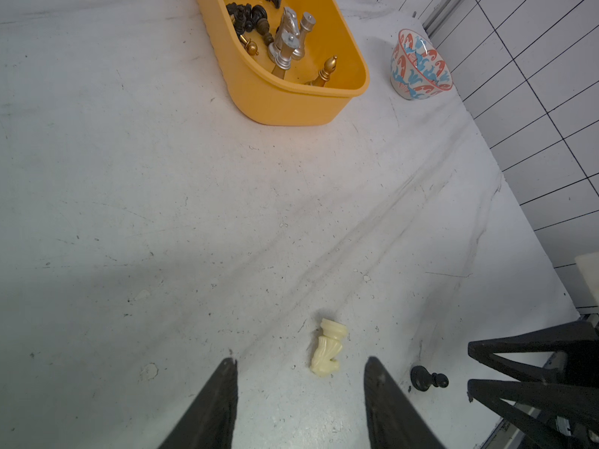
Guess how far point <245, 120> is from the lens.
26.8 cm
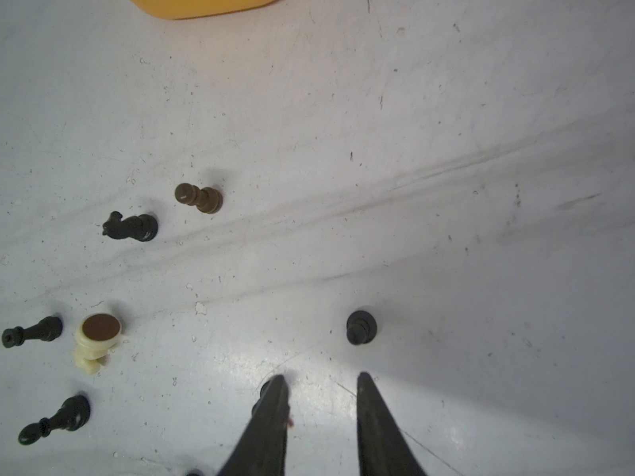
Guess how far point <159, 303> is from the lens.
18.0 cm
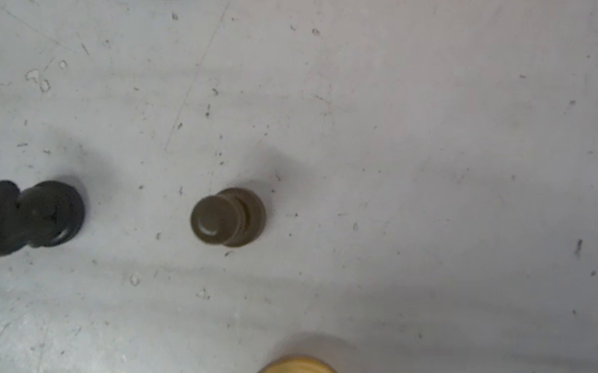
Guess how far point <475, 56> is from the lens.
13.5 cm
